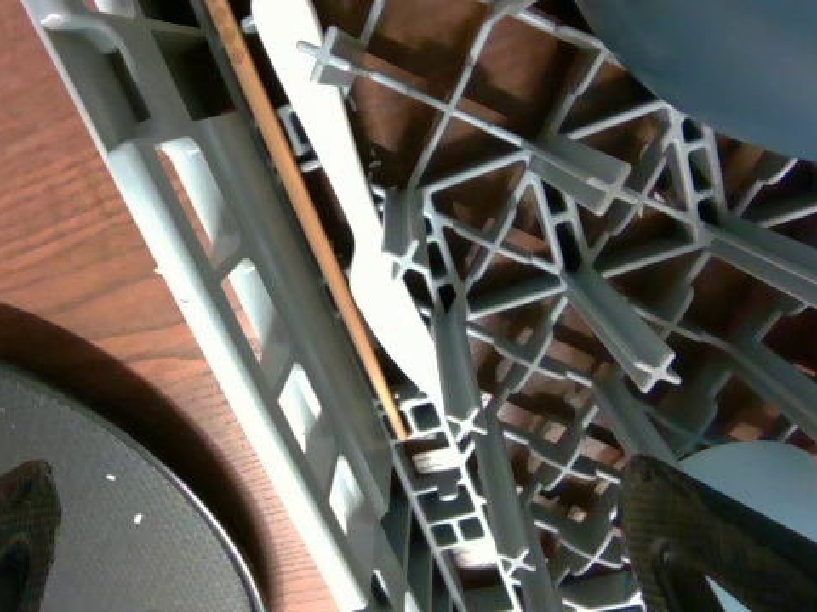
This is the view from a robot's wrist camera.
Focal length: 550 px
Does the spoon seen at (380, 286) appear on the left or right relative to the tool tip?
right

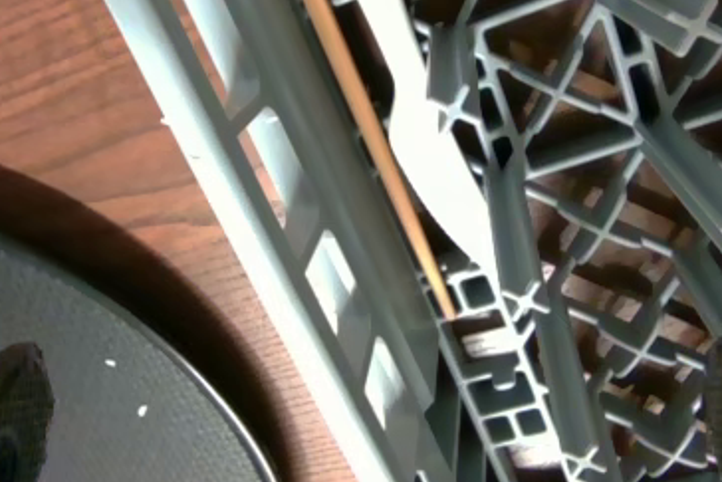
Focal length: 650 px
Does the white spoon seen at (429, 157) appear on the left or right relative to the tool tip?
right

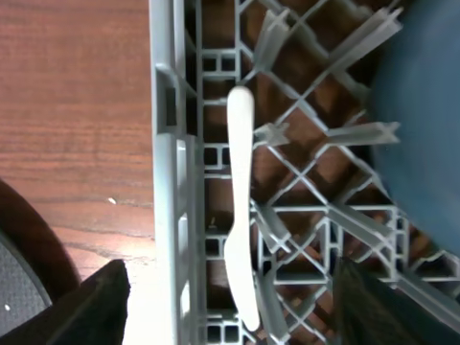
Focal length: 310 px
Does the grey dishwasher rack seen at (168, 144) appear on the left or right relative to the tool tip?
left

